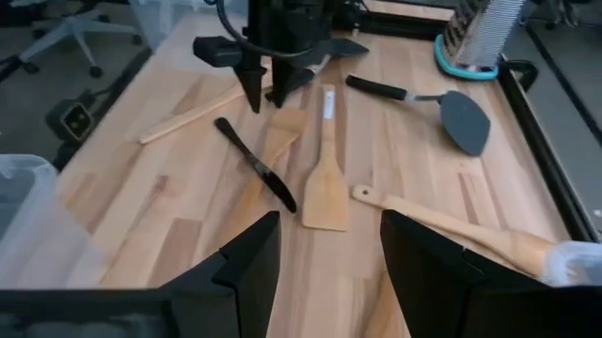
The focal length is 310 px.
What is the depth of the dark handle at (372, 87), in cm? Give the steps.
Actual size ~ 11.7 cm
Opposite edges: (347, 80), (405, 96)
Apparent size = sqrt((405 - 347)**2 + (96 - 80)**2) = 60 px
Depth = focal length * actual size / apparent size = 310 * 11.7 / 60 = 60.5 cm
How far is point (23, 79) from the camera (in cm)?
184.6
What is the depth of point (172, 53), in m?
0.628
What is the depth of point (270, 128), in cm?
51.1
